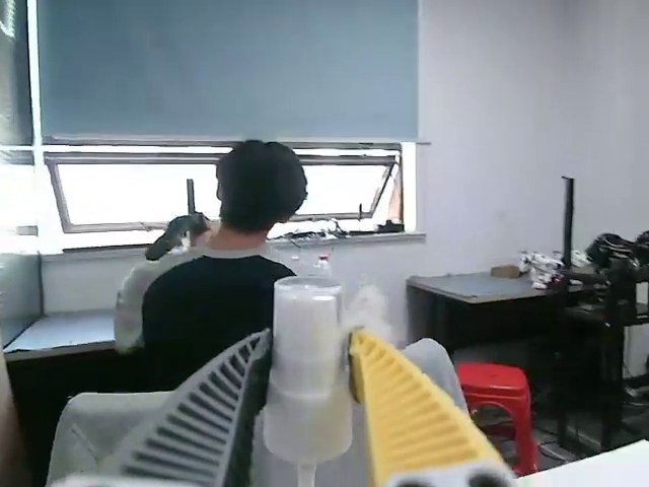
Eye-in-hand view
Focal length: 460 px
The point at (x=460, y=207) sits 259 cm from the camera.
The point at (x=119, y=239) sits 208 cm from the camera.
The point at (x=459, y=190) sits 257 cm from the camera.
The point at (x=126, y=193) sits 207 cm from the camera.
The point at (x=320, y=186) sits 234 cm from the camera.
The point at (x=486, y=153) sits 259 cm from the camera.
